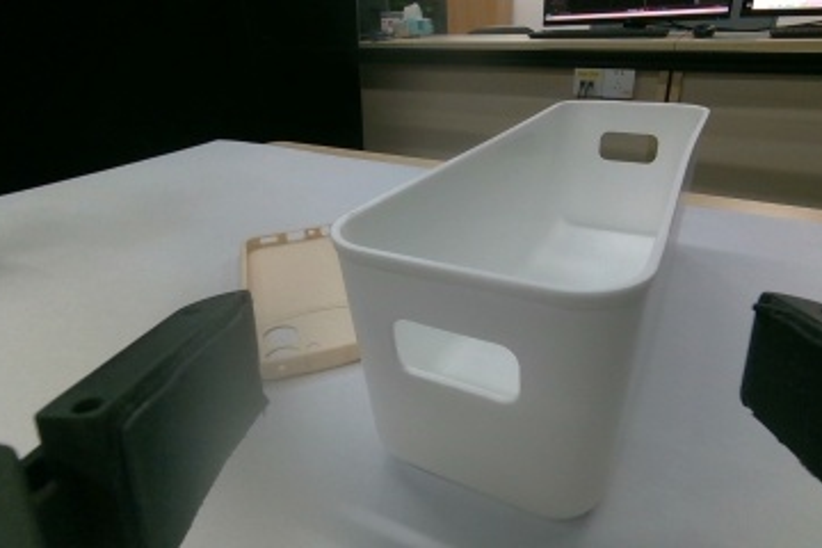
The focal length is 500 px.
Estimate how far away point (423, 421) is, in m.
0.169
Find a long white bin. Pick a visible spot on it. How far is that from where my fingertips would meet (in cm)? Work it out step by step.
Where the fingertips would meet: at (492, 302), depth ≈ 11.2 cm
Long white bin: at (508, 284), depth ≈ 12.3 cm
Forward = object depth - fingertip depth = 12.3 - 11.2 = 1.1 cm
Right of the fingertips ≈ 0.5 cm
Down from the fingertips ≈ -0.4 cm
Total distance = √(forward² + right² + down²) = √(1.1² + 0.5² + (-0.4)²) = 1.3 cm
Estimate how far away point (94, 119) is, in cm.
120.3
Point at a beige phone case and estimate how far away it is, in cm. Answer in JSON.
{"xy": [293, 302], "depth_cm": 30.3}
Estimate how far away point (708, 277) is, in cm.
32.2
